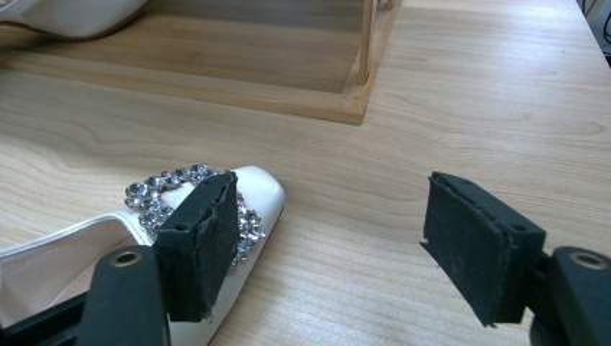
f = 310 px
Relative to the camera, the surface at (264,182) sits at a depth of 15.3 cm.
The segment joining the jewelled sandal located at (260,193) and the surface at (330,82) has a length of 13.4 cm.
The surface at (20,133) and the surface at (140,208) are 19.7 cm apart.
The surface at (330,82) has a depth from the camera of 24.6 cm.
